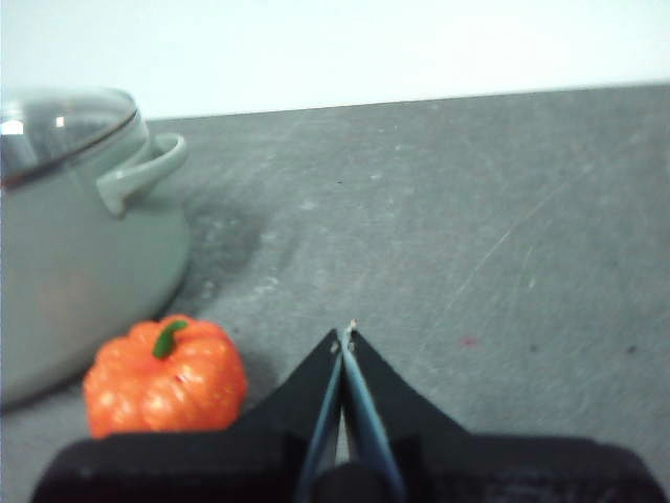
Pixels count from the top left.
> If the lid and the orange pumpkin traded places, would the lid end up to the right or left of the orange pumpkin?
right
> Which way, rightward or leftward in the camera's view, must the lid be slid to knock into the orange pumpkin?
rightward
> Suppose a depth sensor's output is colored so far things are bright and near things are dark. Which of the orange pumpkin or the lid shows up brighter?
the lid
> If this image were a map with north pointing down, which of the lid or the orange pumpkin would lie further north?
the orange pumpkin
